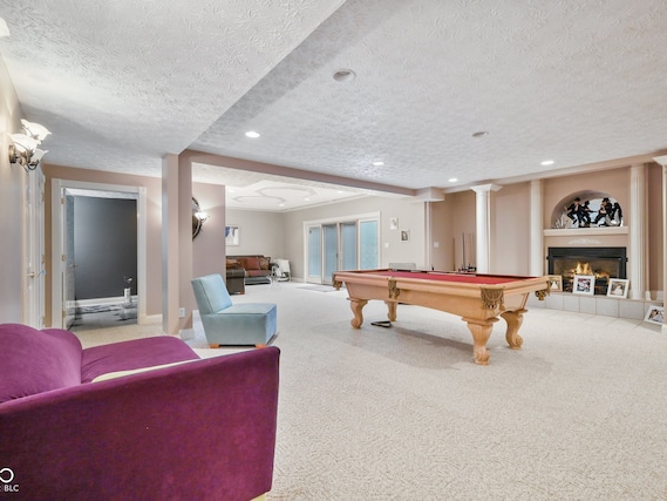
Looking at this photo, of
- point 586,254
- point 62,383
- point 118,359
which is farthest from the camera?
point 586,254

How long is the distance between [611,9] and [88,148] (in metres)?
4.60

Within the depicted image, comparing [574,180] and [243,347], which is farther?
[574,180]

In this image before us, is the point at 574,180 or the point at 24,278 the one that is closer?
the point at 24,278

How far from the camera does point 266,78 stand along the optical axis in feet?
8.24

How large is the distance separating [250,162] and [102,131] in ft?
6.39

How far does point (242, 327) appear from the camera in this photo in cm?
364

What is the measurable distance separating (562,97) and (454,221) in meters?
5.25

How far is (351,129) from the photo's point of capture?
358cm

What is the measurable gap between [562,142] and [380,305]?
12.5 feet

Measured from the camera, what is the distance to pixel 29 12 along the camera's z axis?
1608mm

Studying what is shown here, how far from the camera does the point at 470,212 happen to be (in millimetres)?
7579

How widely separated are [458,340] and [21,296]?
4.19m

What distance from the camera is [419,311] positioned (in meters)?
5.59

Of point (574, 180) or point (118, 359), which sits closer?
point (118, 359)

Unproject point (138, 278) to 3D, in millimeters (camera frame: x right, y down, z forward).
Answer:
(-2829, 411, 4945)

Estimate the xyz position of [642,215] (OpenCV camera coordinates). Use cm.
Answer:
(455, -52, 484)

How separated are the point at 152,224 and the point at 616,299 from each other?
23.4ft

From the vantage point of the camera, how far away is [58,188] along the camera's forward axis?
14.8ft

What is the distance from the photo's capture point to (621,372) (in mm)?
2816

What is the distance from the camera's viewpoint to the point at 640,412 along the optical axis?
2.15m

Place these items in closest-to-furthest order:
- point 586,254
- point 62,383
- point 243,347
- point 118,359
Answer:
point 62,383 < point 118,359 < point 243,347 < point 586,254

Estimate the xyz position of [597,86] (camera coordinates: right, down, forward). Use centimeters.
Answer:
(204, -127, 255)
